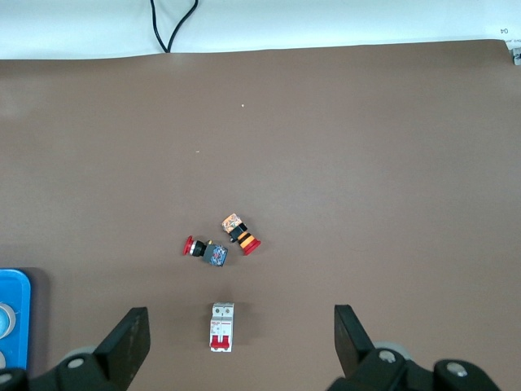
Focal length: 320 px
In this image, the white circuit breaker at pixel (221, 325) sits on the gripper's left.
